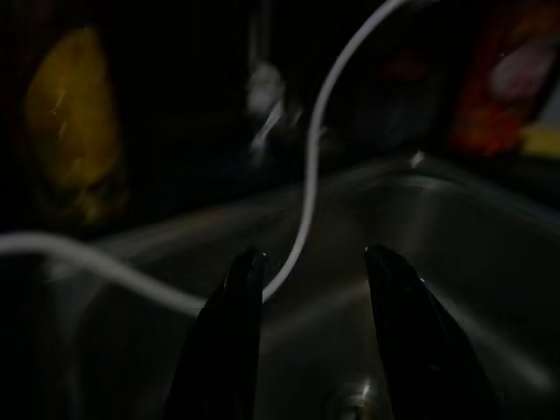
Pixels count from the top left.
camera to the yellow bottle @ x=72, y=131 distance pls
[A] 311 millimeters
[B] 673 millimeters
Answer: [A]
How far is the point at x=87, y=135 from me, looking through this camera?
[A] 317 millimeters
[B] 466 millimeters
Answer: [A]
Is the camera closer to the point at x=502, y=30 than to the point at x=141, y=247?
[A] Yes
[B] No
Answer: [B]
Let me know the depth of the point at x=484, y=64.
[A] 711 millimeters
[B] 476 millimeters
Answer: [B]
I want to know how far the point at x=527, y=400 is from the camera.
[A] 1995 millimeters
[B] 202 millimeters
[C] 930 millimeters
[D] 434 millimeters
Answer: [D]
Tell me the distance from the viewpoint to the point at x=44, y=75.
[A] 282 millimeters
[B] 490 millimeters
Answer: [A]
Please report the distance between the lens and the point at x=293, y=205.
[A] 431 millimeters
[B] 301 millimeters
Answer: [A]
